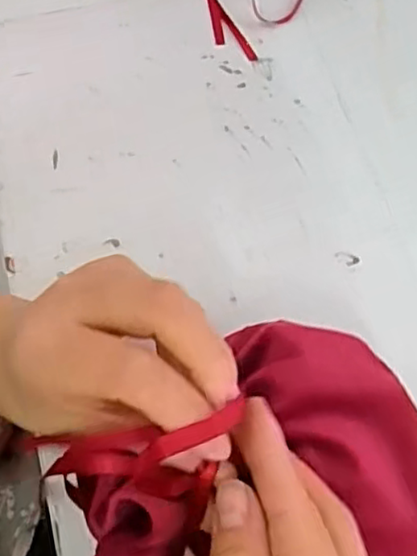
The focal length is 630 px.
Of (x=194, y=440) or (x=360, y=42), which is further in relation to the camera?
(x=360, y=42)

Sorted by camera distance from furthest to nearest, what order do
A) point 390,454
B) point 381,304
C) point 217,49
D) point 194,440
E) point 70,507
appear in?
point 217,49
point 381,304
point 70,507
point 390,454
point 194,440

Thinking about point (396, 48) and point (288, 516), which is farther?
point (396, 48)

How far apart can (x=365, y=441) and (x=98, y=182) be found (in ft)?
0.635

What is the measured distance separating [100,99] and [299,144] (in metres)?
0.125

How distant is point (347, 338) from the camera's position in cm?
27.5

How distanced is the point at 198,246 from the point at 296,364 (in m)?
0.113

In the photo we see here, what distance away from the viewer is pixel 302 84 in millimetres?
402

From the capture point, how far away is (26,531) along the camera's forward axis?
37.9cm

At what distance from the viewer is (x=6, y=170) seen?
1.152 ft

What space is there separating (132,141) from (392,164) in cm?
15.6

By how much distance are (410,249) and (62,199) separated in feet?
0.643

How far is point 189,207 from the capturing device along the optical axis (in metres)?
0.360

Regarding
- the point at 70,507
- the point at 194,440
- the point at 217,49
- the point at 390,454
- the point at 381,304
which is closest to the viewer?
the point at 194,440

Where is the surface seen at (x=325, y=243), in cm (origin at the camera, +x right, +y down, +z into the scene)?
(6.3, -2.1, 36.2)

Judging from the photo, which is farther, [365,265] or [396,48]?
[396,48]

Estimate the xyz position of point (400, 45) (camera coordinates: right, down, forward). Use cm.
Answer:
(12.9, -15.7, 42.7)

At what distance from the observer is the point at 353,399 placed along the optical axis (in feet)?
0.836

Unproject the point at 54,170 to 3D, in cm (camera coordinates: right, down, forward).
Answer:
(-8.9, -6.2, 35.5)

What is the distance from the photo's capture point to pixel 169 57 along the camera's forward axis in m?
0.396

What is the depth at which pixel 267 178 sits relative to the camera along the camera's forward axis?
1.229 feet

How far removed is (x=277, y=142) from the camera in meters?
0.385

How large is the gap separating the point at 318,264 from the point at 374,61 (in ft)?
0.517
